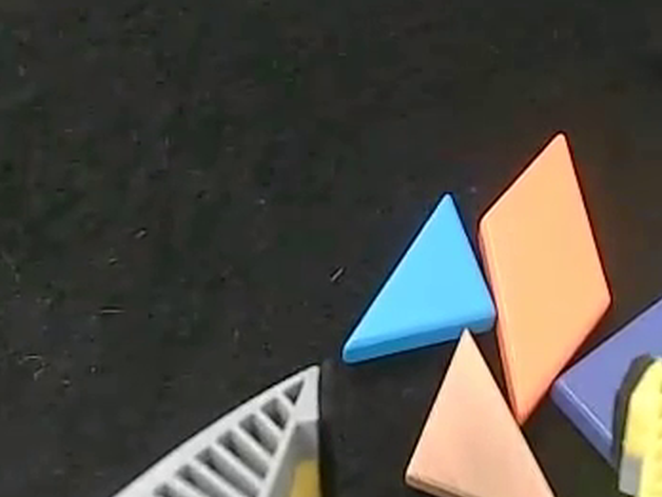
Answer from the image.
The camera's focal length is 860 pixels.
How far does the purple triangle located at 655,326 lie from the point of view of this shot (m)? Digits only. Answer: 0.183
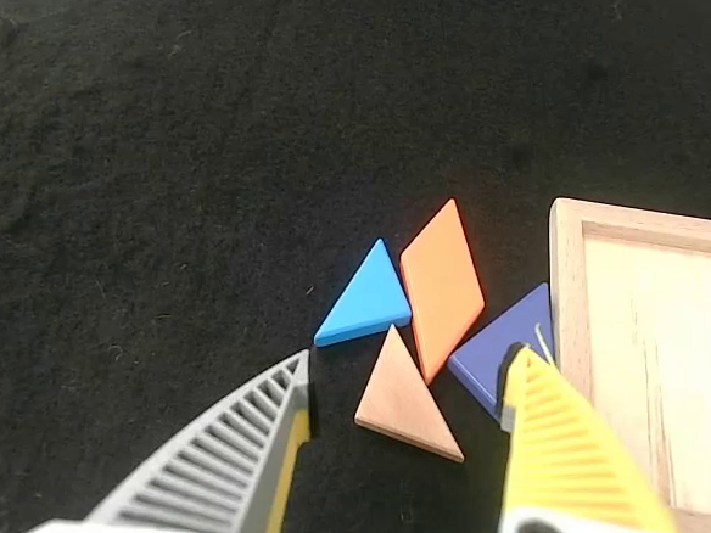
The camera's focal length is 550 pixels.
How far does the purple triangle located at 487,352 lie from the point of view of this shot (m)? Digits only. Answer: 0.181
